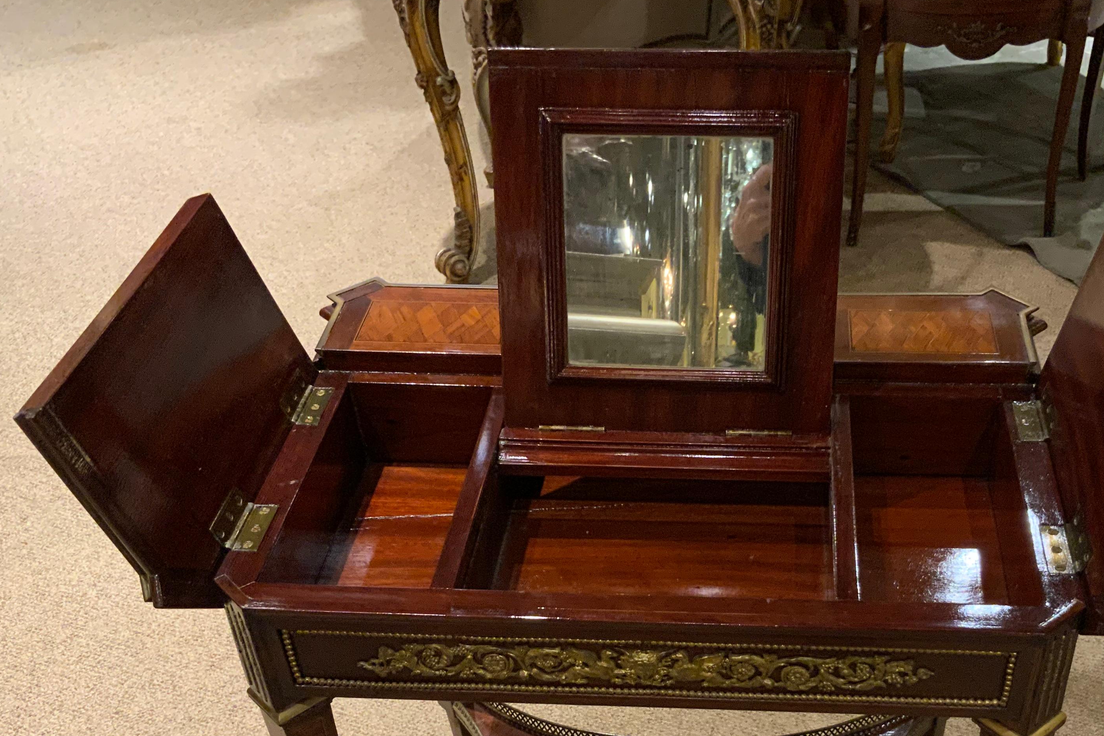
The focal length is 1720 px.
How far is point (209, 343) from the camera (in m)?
1.258
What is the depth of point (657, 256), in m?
1.313
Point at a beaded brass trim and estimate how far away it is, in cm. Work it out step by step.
Location: (640, 667)
Edges: (292, 661), (1007, 680)
Apparent size = √((1007 - 292)² + (680 - 661)²) = 715 px
Real size ≈ 48.3 cm
Distance from the camera = focal length × real size / apparent size = 1720 × 48.3 / 715 = 116.2 cm
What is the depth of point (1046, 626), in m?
1.112
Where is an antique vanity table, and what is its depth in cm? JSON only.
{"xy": [655, 515], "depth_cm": 135.6}
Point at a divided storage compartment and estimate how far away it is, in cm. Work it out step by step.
Location: (661, 523)
Edges: (294, 504), (1034, 523)
Apparent size = √((1034 - 294)² + (523 - 504)²) = 740 px
Real size ≈ 57.7 cm
Distance from the camera = focal length × real size / apparent size = 1720 × 57.7 / 740 = 134.1 cm
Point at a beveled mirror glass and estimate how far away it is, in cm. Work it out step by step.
Location: (667, 250)
Edges: (659, 134), (673, 368)
Apparent size = √((673 - 659)² + (368 - 134)²) = 234 px
Real size ≈ 17.8 cm
Distance from the camera = focal length × real size / apparent size = 1720 × 17.8 / 234 = 130.8 cm
